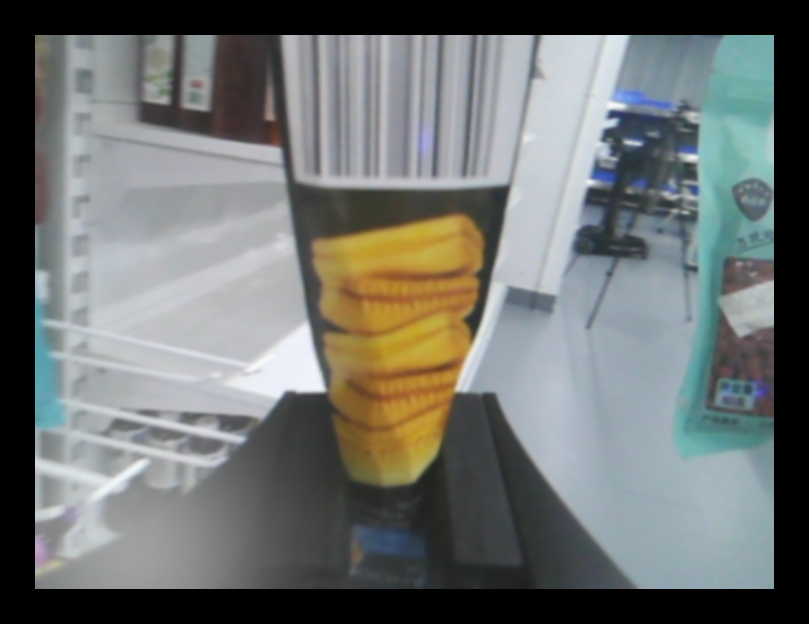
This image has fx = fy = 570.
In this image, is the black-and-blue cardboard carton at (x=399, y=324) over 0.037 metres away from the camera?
Yes
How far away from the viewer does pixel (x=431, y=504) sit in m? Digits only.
0.089
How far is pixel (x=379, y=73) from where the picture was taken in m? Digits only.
0.068
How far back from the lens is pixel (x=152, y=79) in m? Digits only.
0.722
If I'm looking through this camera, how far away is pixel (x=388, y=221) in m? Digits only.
0.072
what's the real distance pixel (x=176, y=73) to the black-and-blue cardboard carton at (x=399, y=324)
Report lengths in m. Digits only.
0.769
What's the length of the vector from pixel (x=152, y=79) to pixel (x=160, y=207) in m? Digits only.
0.160
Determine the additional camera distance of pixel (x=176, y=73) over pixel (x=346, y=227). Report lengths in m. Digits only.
0.663
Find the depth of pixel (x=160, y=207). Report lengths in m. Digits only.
0.732
